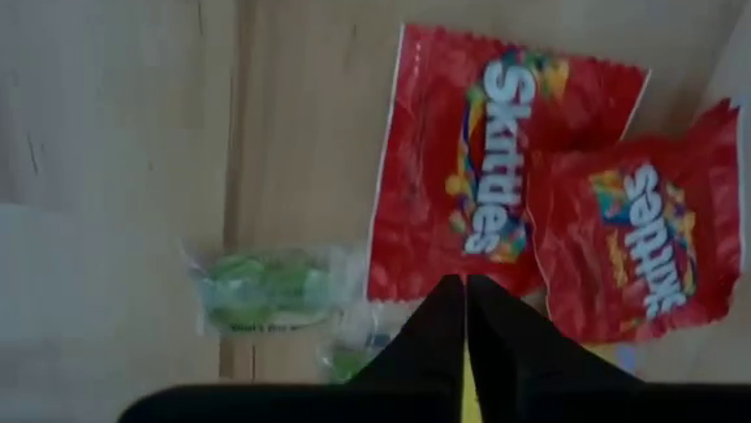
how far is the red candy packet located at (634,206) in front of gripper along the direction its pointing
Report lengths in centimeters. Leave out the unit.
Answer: 2.0
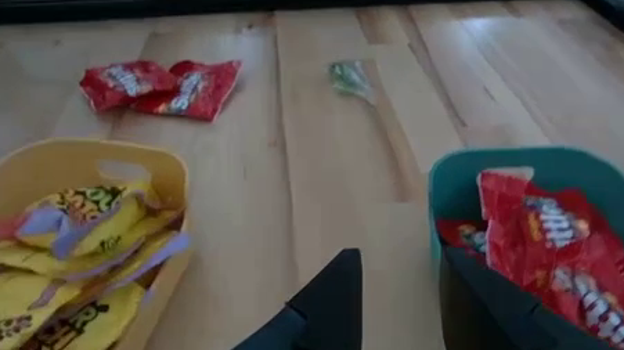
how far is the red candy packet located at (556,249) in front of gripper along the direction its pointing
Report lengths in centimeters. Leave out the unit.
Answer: 9.0
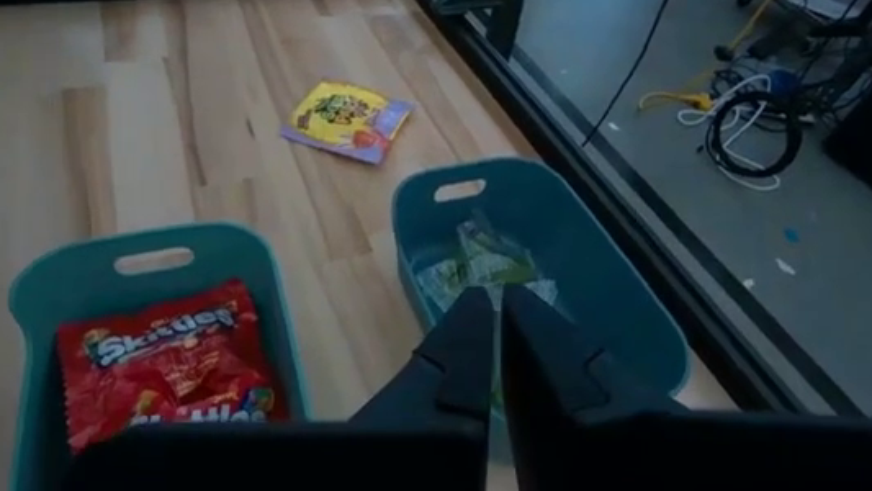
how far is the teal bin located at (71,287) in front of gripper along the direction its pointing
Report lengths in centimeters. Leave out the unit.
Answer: 11.1
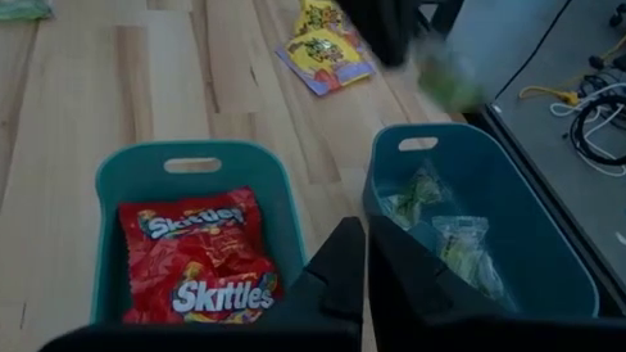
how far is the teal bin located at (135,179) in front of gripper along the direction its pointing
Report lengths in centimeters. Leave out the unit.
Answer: 13.0
